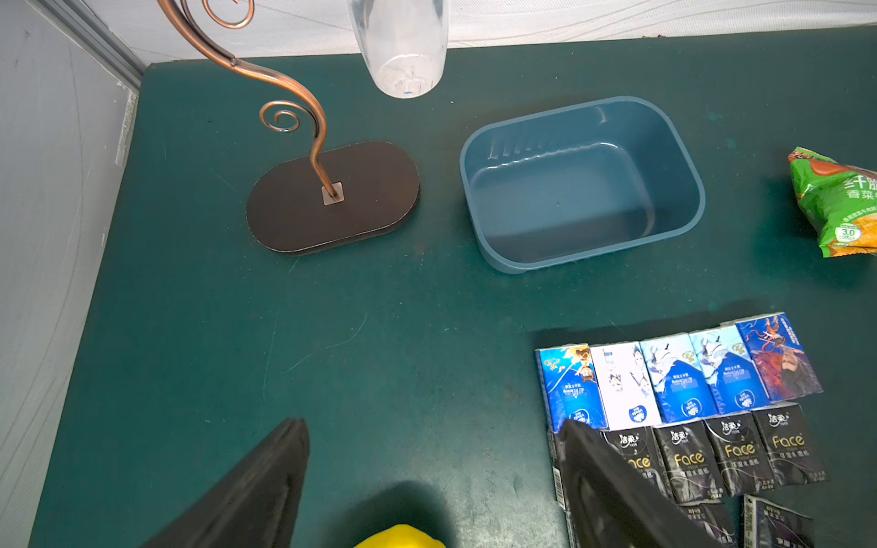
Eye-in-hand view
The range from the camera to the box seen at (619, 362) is 305 mm.
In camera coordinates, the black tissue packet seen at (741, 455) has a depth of 285 mm.
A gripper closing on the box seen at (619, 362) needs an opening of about 50 mm.
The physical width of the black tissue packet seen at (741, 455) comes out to 47 mm.
